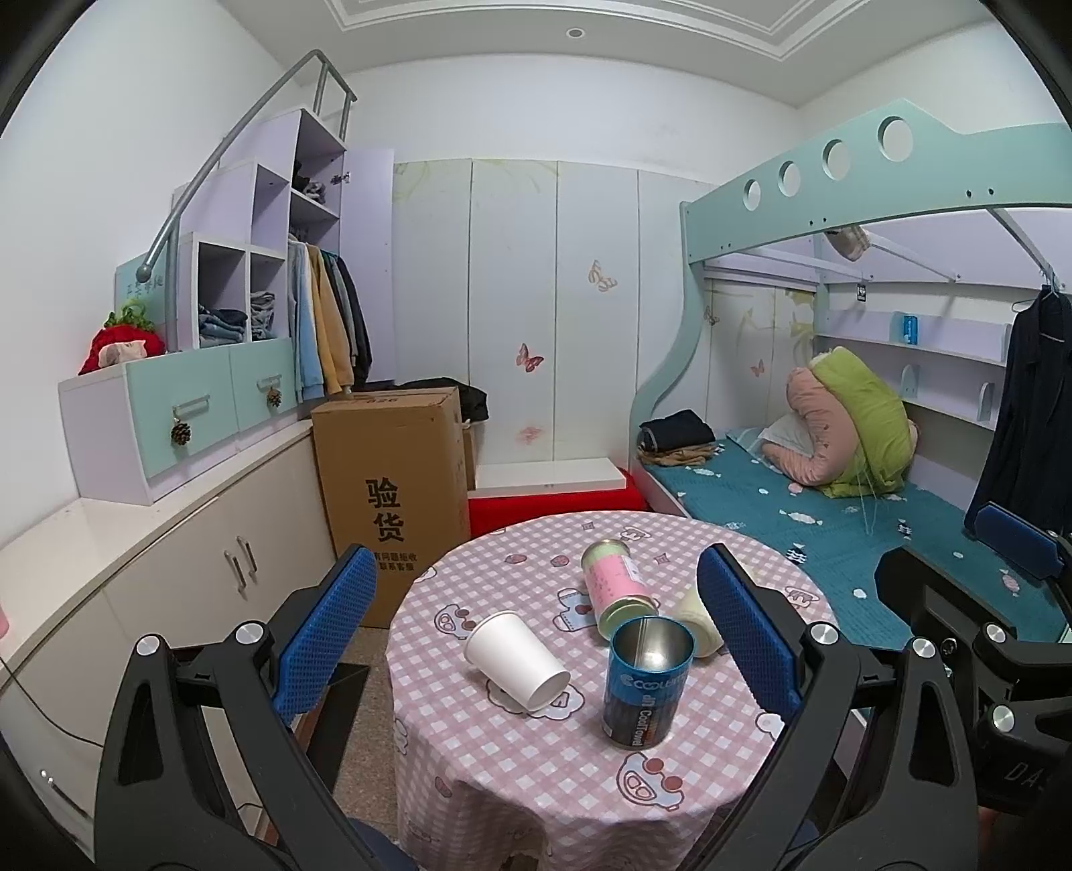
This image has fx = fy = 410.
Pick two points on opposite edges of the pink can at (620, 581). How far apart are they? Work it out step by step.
Real span ≈ 6.1 cm
Opposite edges: (589, 597), (639, 573)
Span in the image = √((639 - 589)² + (597 - 573)²) = 55 px
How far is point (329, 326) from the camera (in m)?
1.277
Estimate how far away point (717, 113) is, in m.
1.602
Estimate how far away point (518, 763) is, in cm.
25.8
